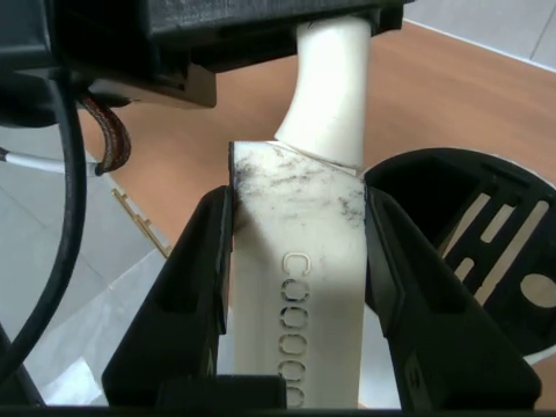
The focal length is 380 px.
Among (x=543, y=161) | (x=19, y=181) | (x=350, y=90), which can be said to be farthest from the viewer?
(x=19, y=181)

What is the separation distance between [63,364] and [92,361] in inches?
4.16

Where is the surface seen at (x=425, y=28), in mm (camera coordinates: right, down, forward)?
(292, -358, 751)

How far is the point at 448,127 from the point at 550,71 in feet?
0.64

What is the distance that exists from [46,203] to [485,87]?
1074 millimetres

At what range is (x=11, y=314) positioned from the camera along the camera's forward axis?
44.27 inches

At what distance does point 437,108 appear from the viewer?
2.070 feet

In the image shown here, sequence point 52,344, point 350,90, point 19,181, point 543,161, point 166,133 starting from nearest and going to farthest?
point 350,90
point 543,161
point 166,133
point 19,181
point 52,344

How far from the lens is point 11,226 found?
0.99 meters

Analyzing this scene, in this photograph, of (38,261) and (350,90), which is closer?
(350,90)

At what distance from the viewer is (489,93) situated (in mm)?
635

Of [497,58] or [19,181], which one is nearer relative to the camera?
[497,58]

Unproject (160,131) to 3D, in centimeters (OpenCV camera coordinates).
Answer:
(-22.2, -14.5, 70.7)

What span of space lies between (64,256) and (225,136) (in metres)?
0.53

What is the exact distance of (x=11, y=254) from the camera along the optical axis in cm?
102.6

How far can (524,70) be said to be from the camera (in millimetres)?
645

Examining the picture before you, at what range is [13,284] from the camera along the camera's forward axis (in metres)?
1.08

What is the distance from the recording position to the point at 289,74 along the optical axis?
751 mm

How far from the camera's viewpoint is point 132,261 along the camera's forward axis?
1350 mm

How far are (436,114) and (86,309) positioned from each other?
4.333 feet

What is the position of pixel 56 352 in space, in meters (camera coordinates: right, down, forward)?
(-0.772, 0.502, 1.290)

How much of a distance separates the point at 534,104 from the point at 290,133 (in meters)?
0.62

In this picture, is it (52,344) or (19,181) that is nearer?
(19,181)
